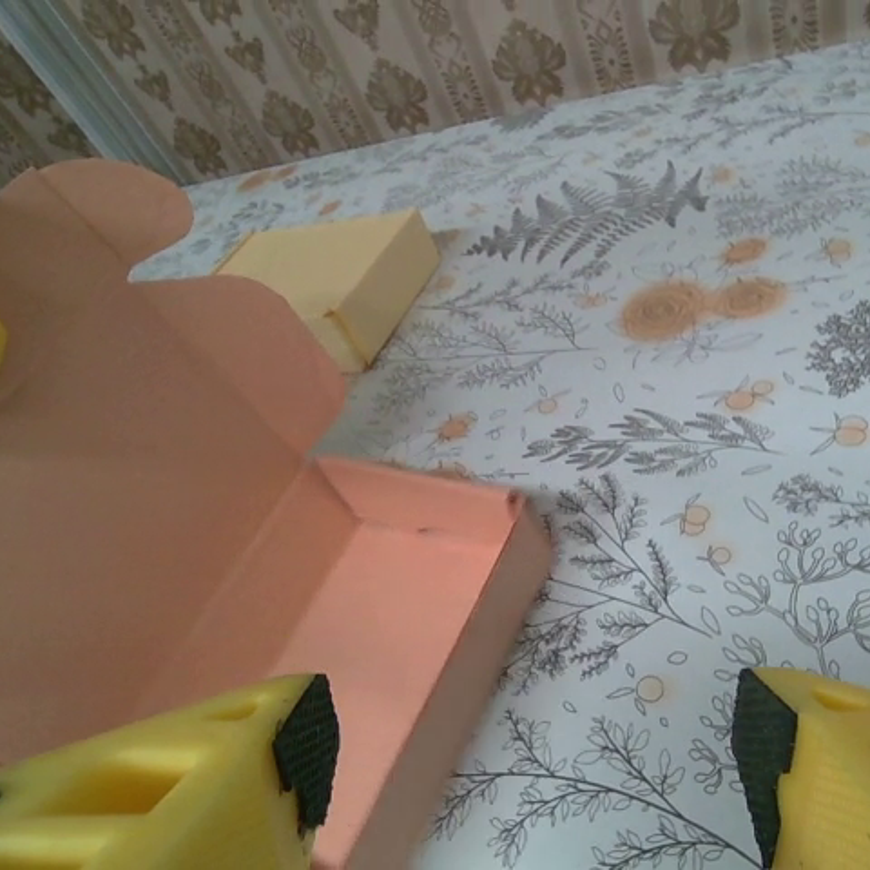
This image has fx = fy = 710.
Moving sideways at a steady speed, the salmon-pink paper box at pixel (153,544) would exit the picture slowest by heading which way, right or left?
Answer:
Right.
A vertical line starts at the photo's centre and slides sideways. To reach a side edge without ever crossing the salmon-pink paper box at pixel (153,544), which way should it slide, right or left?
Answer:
Right.
